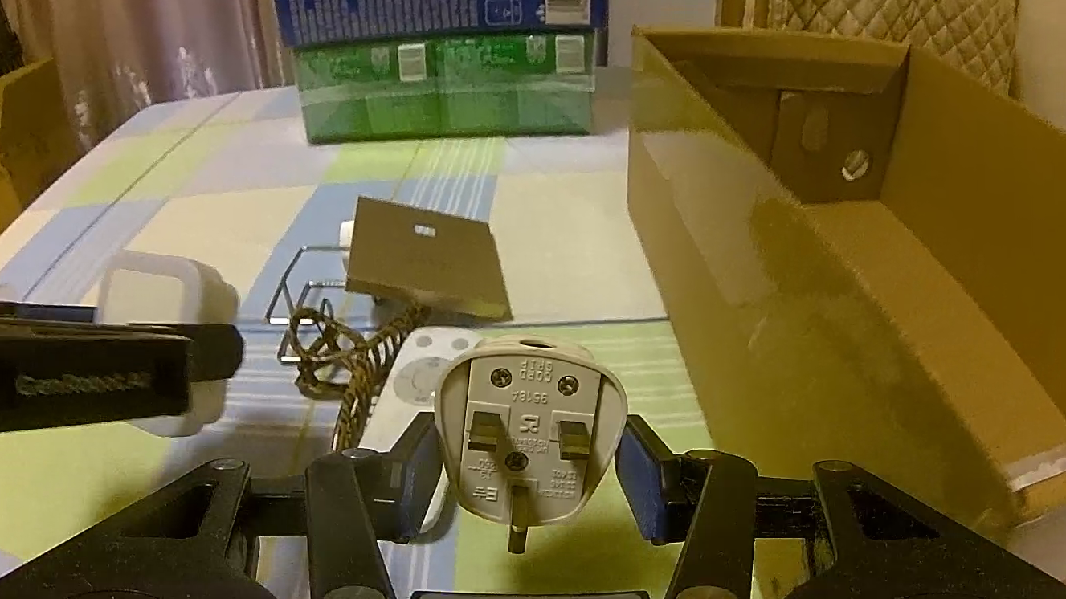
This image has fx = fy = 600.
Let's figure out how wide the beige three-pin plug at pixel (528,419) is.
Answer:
45 millimetres
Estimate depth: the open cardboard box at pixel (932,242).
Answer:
353 millimetres
